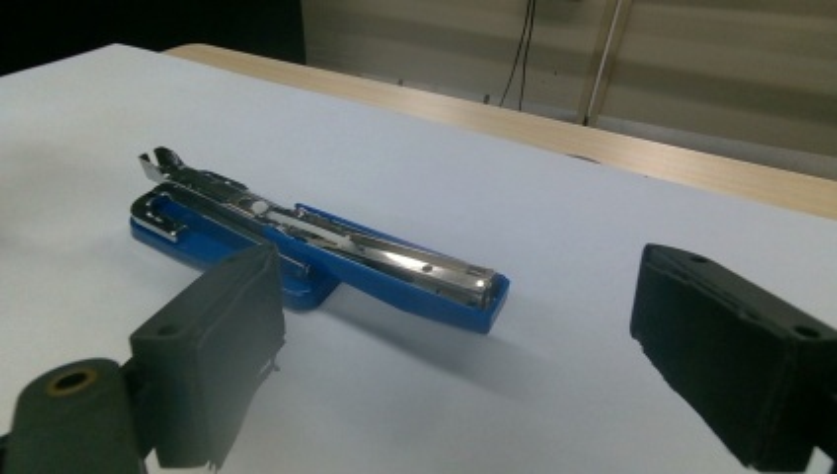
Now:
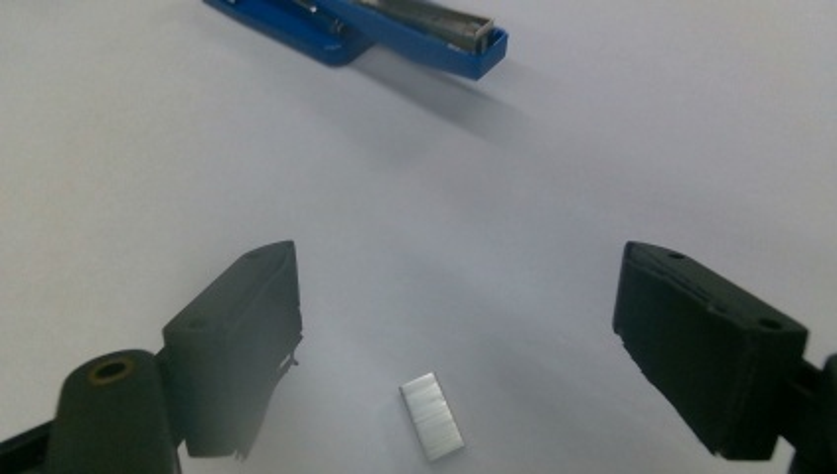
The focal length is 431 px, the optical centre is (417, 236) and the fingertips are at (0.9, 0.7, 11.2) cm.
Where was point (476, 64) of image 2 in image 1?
[482, 319]
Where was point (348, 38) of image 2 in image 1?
[317, 281]
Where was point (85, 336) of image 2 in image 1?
out of view
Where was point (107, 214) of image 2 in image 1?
out of view
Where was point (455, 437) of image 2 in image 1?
out of view
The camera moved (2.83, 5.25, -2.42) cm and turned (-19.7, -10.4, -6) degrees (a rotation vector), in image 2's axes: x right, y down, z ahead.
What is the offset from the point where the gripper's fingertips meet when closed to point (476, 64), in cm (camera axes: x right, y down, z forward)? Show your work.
Same point in image 1: (482, 319)
Lens distortion: small
Without the rotation = (482, 319) rotated by (19.7, 10.4, 6) degrees = (563, 180)
Shift in y = 180 - 64 = 116 px
Pixels from centre = 180 - 236 = -56 px
Depth = (focal length × move down - pixels from centre × move ahead) / shift = (431 × 5.25 - (-56) × (-2.42)) / 116 = (2262.75 - 135.52) / 116 = 2127.23 / 116 = 18.3 cm
Right of the camera = (x - centre x) × depth / focal length = (476 - 417) × 18.3 / 431 = 2.5 cm
Down from the camera = (y - centre y) × depth / focal length = (64 - 236) × 18.3 / 431 = -7.3 cm
Offset = (right, down, depth) - fingertips = (2.5, -7.3, 18.3) - (0.9, 0.7, 11.2) = (1.6, -8.0, 7.1) cm
Between the fingers? no
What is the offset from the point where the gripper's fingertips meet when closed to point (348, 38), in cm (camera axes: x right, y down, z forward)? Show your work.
Same point in image 1: (317, 281)
Lens distortion: small
Without the rotation = (317, 281) rotated by (19.7, 10.4, 6) degrees = (400, 124)
Shift in y = 124 - 38 = 86 px
Pixels from centre = 124 - 236 = -112 px
Depth = (focal length × move down - pixels from centre × move ahead) / shift = (431 × 5.25 - (-112) × (-2.42)) / 86 = (2262.75 - 271.04) / 86 = 1991.71 / 86 = 23.2 cm
Right of the camera = (x - centre x) × depth / focal length = (348 - 417) × 23.2 / 431 = -3.7 cm
Down from the camera = (y - centre y) × depth / focal length = (38 - 236) × 23.2 / 431 = -10.7 cm
Offset = (right, down, depth) - fingertips = (-3.7, -10.7, 23.2) - (0.9, 0.7, 11.2) = (-4.6, -11.4, 12.0) cm
Between the fingers? no
